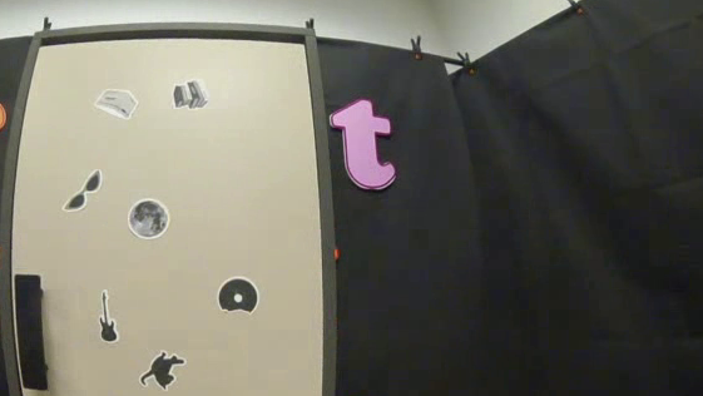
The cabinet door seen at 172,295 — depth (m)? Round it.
0.36 meters
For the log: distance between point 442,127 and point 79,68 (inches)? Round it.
45 inches
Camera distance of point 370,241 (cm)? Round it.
106 centimeters
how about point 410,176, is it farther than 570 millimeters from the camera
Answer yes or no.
yes
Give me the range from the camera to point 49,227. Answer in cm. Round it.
32 centimeters
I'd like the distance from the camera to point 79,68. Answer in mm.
377 millimeters
